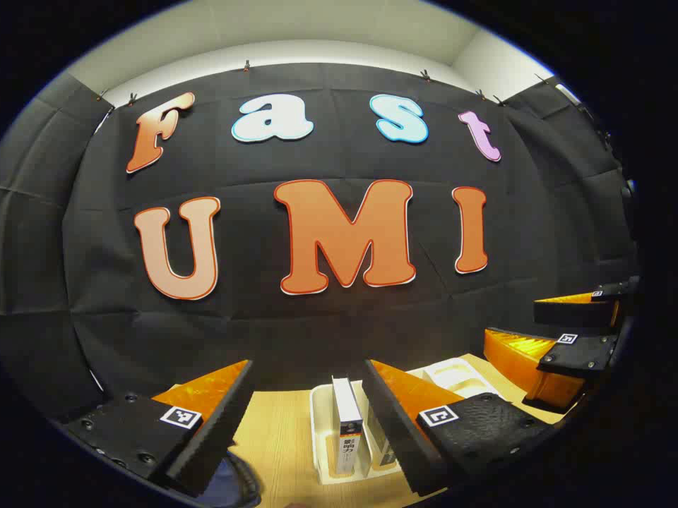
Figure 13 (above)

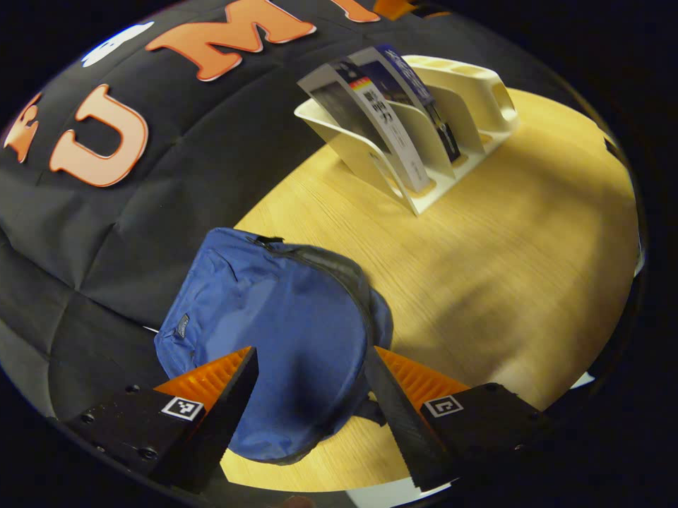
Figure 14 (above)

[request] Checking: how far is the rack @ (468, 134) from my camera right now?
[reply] approximately 26.8 cm
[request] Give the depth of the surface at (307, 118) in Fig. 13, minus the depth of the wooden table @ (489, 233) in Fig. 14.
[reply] 36.0 cm
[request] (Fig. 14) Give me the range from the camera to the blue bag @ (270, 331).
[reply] approximately 21.2 cm
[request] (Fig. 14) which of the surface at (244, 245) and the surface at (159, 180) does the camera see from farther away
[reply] the surface at (159, 180)
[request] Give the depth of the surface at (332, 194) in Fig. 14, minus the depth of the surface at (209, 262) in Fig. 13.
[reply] -8.3 cm
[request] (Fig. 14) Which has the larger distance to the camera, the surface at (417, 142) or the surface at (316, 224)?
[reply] the surface at (316, 224)
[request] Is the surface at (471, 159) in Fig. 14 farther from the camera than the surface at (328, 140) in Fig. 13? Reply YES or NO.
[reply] NO
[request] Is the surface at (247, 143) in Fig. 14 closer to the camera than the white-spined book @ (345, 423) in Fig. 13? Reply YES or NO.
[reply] NO
